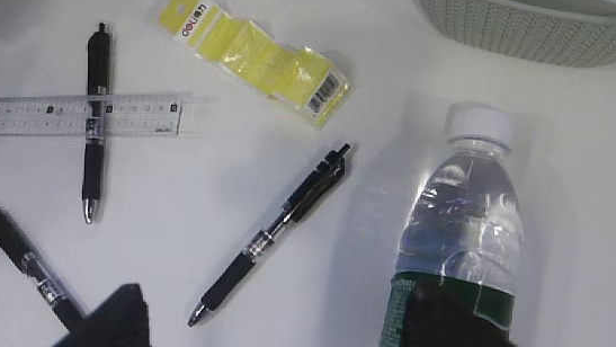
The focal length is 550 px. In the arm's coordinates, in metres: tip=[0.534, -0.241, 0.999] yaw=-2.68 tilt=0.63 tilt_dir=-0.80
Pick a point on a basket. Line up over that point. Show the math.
Basket: at (511, 17)
Going straight down, the gripper lands at: (344, 284)
Offset right in the picture ~ 0.093 m
Offset up in the picture ~ 0.133 m
Picture right, in the arm's axes = (cos(yaw), sin(yaw)) = (cos(-2.68), sin(-2.68)) = (-0.895, -0.445)
Picture up, in the arm's axes = (-sin(yaw), cos(yaw)) = (0.445, -0.895)
Move = offset right * picture right + offset up * picture up = 0.093 * (-0.895, -0.445) + 0.133 * (0.445, -0.895) = (-0.024, -0.160) m
Goal = tip + move = (0.534, -0.241) + (-0.024, -0.160) = (0.510, -0.401) m
Length of the move = sqrt((-0.024)**2 + (-0.160)**2) = 0.162 m
Lined up before moving (within 0.02 m)? 0.162 >= 0.02, so no
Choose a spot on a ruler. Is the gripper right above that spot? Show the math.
Ruler: at (85, 116)
Going straight down, the gripper lands at: (344, 284)
Offset right in the picture ~ -0.176 m
Offset up in the picture ~ 0.116 m
Picture right, in the arm's axes = (cos(yaw), sin(yaw)) = (cos(-2.68), sin(-2.68)) = (-0.895, -0.445)
Picture up, in the arm's axes = (-sin(yaw), cos(yaw)) = (0.445, -0.895)
Move = offset right * picture right + offset up * picture up = -0.176 * (-0.895, -0.445) + 0.116 * (0.445, -0.895) = (0.209, -0.026) m
Goal = tip + move = (0.534, -0.241) + (0.209, -0.026) = (0.743, -0.267) m
Length of the move = sqrt(0.209**2 + (-0.026)**2) = 0.211 m
Lined up (within 0.02 m)? 0.211 >= 0.02, so no
